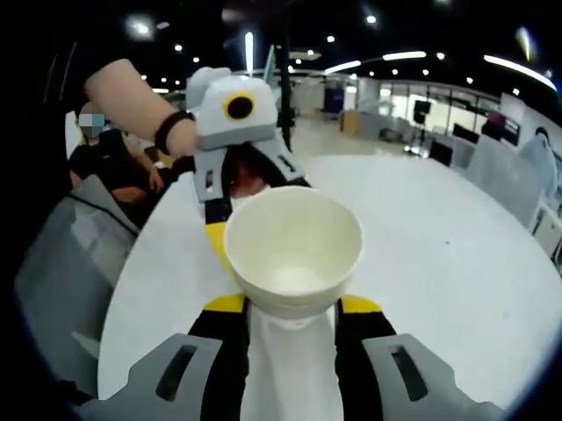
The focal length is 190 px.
| the white round table at pixel (440, 263) depth from viewpoint | 22.4 centimeters |
| front-most of the surface at (237, 142), the top cup at pixel (292, 255) | the top cup at pixel (292, 255) |
| the surface at (334, 105) camera range | 487.8 centimeters |
| viewer distance to the surface at (411, 284) | 20.2 centimeters |
| viewer distance to the surface at (305, 198) | 10.3 centimeters |
| the surface at (181, 78) z distance from camera | 392.6 centimeters |
| depth reading for the surface at (278, 165) | 16.5 centimeters |
